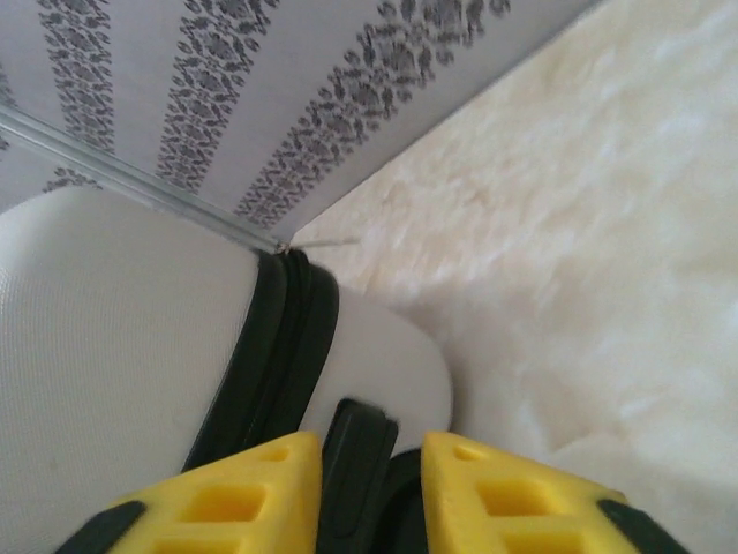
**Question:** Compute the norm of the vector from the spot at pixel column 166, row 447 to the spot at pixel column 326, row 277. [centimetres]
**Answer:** approx. 8.2 cm

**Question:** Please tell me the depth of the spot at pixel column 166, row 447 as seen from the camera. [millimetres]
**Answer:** approx. 142 mm

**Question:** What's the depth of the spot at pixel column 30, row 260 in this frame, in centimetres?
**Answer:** approx. 13.8 cm

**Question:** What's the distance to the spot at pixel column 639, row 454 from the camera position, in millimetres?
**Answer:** approx. 145 mm

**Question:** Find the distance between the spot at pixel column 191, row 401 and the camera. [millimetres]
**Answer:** approx. 147 mm

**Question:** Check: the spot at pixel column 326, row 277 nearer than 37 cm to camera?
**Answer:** yes

